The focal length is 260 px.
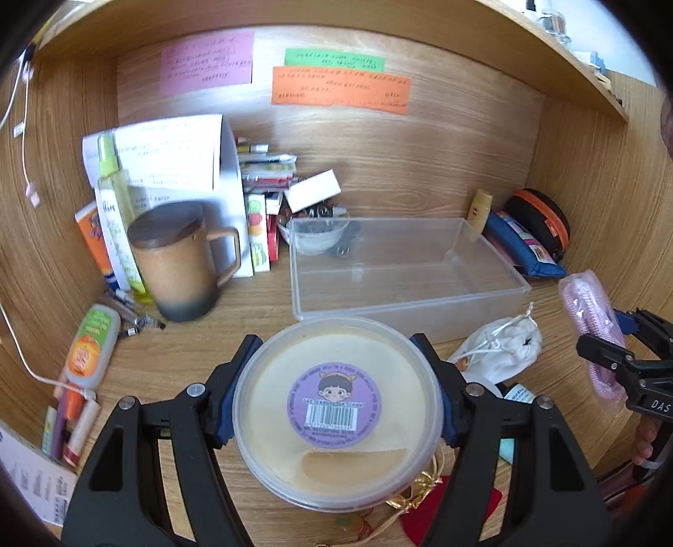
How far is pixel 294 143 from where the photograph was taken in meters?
0.352

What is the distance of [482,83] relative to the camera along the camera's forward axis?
305 mm

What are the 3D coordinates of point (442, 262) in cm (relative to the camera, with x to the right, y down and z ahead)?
(16.7, -1.5, 38.3)

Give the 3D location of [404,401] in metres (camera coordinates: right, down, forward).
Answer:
(0.021, 0.040, 0.072)

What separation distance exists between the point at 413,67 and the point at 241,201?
1.063 ft

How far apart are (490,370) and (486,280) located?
169 millimetres

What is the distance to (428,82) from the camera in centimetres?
30.8

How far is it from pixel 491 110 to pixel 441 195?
20.2cm

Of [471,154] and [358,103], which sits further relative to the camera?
[471,154]

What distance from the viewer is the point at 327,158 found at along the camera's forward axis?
0.375 metres

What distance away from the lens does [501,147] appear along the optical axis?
38.4 centimetres

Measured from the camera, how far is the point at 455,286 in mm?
342

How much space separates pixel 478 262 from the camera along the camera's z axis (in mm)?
323

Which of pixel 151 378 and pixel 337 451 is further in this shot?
pixel 151 378

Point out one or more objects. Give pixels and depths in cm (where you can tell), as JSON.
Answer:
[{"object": "round lidded tub", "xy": [337, 410], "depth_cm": 7.1}, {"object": "clear plastic bin", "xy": [404, 312]}]

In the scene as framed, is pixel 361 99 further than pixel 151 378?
Yes

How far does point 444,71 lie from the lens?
29.4 centimetres

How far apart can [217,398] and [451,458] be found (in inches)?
7.89
